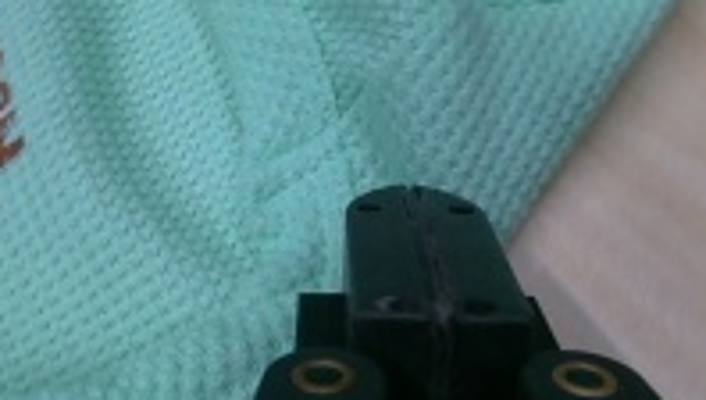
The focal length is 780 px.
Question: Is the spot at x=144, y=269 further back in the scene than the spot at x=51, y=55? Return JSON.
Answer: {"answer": false}

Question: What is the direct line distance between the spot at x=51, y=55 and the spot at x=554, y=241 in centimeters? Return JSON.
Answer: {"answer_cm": 9}

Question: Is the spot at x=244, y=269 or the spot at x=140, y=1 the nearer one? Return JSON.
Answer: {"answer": "spot at x=244, y=269"}

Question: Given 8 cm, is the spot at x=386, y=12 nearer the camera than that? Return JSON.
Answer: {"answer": false}

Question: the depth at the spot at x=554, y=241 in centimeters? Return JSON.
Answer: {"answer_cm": 12}

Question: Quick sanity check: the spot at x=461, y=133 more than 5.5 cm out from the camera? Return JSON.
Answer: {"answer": true}

